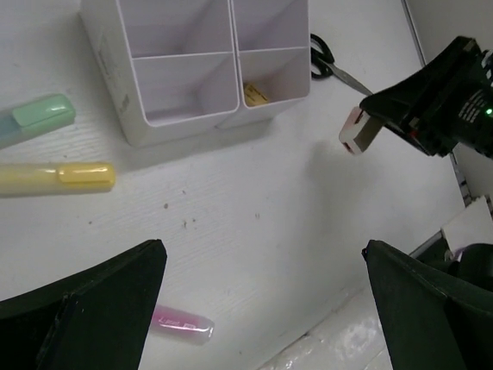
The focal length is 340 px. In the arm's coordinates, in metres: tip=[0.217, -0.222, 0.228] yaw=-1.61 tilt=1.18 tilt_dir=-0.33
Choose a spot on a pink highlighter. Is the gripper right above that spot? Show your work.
Pink highlighter: pixel (182, 323)
Where the gripper would land: (148, 264)
Error right in the picture ≈ 0.034 m
Error up in the picture ≈ -0.058 m
Picture right, in the arm's axes = (cos(yaw), sin(yaw)) = (cos(-1.61), sin(-1.61)) = (-0.039, -0.999)
Picture up, in the arm's axes = (-sin(yaw), cos(yaw)) = (0.999, -0.039)
Move = error right × picture right + error up × picture up = 0.034 × (-0.039, -0.999) + (-0.058) × (0.999, -0.039) = (-0.059, -0.032) m
Target = tip + move = (0.217, -0.222) + (-0.059, -0.032) = (0.158, -0.254) m
Length of the move = √((-0.059)² + (-0.032)²) = 0.067 m
Lined up (within 0.02 m)? 0.067 ≥ 0.02, so no
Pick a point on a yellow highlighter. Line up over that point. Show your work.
Yellow highlighter: pixel (57, 178)
Where the gripper would land: (148, 264)
Error right in the picture ≈ -0.083 m
Error up in the picture ≈ 0.069 m
Picture right, in the arm's axes = (cos(yaw), sin(yaw)) = (cos(-1.61), sin(-1.61)) = (-0.039, -0.999)
Picture up, in the arm's axes = (-sin(yaw), cos(yaw)) = (0.999, -0.039)
Move = error right × picture right + error up × picture up = -0.083 × (-0.039, -0.999) + 0.069 × (0.999, -0.039) = (0.072, 0.080) m
Target = tip + move = (0.217, -0.222) + (0.072, 0.080) = (0.289, -0.142) m
Length of the move = √(0.072² + 0.080²) = 0.108 m
Lined up to begin with (within 0.02 m)? 0.108 ≥ 0.02, so no
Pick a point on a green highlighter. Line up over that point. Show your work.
Green highlighter: pixel (34, 118)
Where the gripper would land: (148, 264)
Error right in the picture ≈ -0.104 m
Error up in the picture ≈ 0.116 m
Picture right, in the arm's axes = (cos(yaw), sin(yaw)) = (cos(-1.61), sin(-1.61)) = (-0.039, -0.999)
Picture up, in the arm's axes = (-sin(yaw), cos(yaw)) = (0.999, -0.039)
Move = error right × picture right + error up × picture up = -0.104 × (-0.039, -0.999) + 0.116 × (0.999, -0.039) = (0.120, 0.099) m
Target = tip + move = (0.217, -0.222) + (0.120, 0.099) = (0.337, -0.123) m
Length of the move = √(0.120² + 0.099²) = 0.156 m
Lined up to begin with (within 0.02 m)? 0.156 ≥ 0.02, so no
